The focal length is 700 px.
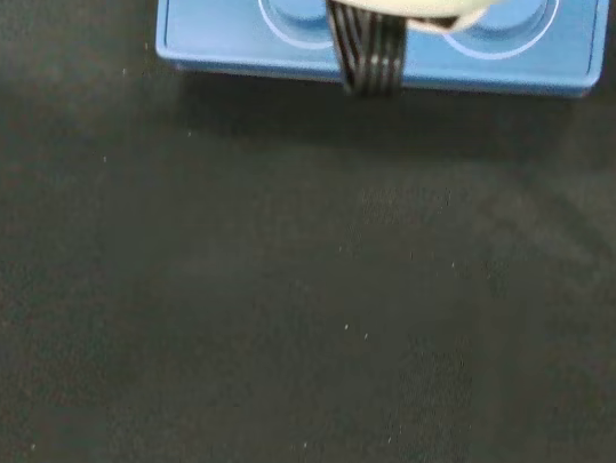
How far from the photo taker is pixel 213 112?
0.273m

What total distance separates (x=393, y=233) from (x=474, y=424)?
7.0 cm

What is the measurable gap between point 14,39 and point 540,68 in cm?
20.8

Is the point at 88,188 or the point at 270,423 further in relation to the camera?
the point at 88,188

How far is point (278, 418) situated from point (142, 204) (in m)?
0.096

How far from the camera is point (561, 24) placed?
0.242 metres

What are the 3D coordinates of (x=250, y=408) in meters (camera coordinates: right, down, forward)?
(-0.019, 0.058, 0.230)

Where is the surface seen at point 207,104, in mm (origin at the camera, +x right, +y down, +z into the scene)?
(-39, -49, 274)

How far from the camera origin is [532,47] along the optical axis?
0.793 ft

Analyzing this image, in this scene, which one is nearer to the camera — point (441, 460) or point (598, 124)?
point (441, 460)

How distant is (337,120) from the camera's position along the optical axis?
26.5 cm

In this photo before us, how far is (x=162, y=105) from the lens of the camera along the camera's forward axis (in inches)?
10.88

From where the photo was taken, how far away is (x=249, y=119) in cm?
27.0

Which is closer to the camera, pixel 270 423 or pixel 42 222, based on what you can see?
pixel 270 423

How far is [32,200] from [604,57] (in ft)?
0.722

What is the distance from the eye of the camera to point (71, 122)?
0.279m

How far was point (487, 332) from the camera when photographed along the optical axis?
0.755 ft

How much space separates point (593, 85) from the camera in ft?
0.791

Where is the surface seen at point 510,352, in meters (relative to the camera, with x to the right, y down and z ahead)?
(0.066, 0.040, 0.227)

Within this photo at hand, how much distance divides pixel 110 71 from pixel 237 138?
61 millimetres

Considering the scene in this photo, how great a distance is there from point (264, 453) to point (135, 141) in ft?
0.421
